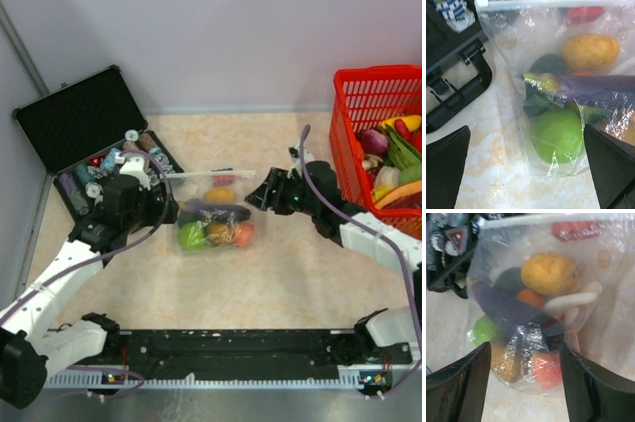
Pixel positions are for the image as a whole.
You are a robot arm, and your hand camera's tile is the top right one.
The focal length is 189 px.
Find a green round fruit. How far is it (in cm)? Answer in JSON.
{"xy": [556, 135], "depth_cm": 23.5}
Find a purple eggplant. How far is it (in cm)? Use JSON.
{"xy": [610, 90], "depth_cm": 23.2}
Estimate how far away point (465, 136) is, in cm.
12.9
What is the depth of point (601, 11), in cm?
31.4
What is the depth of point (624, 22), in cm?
36.0
